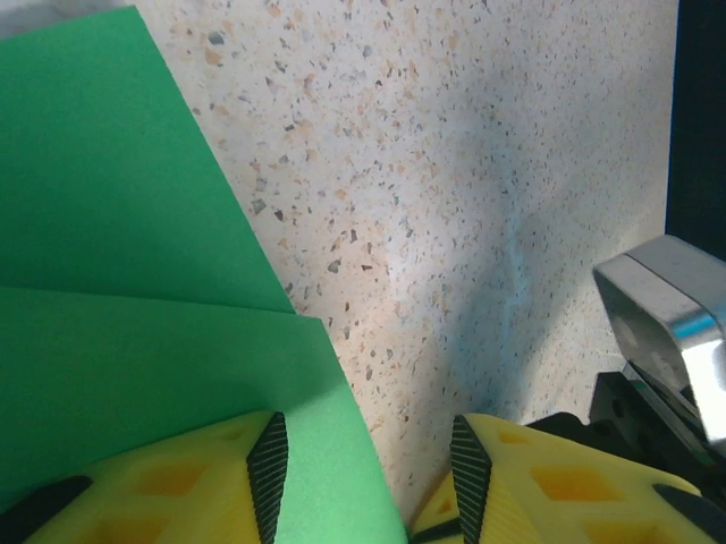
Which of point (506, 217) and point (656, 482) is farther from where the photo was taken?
point (506, 217)

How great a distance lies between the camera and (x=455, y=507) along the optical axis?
0.14 meters

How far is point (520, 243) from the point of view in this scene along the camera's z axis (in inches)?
7.64

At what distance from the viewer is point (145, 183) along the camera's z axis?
72mm

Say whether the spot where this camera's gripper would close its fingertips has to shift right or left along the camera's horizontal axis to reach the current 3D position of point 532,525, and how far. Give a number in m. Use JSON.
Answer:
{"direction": "right", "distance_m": 0.019}

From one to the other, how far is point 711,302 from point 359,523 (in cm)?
10.7

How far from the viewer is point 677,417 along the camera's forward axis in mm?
139

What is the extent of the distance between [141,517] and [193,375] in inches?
1.08

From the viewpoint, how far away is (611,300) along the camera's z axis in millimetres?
127

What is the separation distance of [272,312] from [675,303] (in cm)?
9.3

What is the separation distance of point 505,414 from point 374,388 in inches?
4.02

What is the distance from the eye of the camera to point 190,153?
0.08m

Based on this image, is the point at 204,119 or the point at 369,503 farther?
the point at 369,503

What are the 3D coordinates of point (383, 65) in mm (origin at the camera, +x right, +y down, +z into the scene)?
(6, -54, 116)

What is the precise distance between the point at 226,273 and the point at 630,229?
0.36 metres

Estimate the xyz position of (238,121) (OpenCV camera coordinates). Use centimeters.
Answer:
(-2.4, -2.9, 8.6)

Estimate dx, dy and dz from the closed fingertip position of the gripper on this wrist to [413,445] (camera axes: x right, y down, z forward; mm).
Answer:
(15, 24, 53)

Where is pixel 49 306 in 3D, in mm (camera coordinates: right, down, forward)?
(-48, 5, 66)

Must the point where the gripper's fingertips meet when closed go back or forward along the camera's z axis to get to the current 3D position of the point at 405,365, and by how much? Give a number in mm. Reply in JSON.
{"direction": "forward", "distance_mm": 45}

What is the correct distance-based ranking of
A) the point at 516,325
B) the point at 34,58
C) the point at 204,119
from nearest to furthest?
the point at 34,58
the point at 204,119
the point at 516,325

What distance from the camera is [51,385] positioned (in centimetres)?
6.6

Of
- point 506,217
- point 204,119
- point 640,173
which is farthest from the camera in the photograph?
point 640,173

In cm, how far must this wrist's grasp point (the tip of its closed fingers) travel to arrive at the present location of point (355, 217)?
5.3

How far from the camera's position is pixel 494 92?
0.531 feet

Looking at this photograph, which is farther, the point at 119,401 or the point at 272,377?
the point at 272,377

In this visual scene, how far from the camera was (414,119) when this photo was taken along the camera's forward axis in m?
0.13
